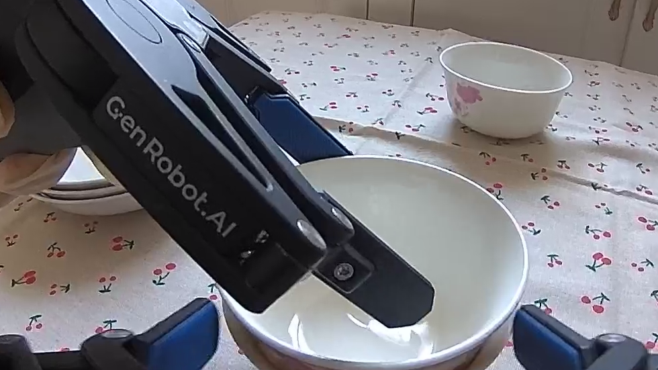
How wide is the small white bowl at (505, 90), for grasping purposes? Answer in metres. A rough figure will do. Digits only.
0.09
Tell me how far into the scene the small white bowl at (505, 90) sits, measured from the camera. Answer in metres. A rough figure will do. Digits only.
0.35
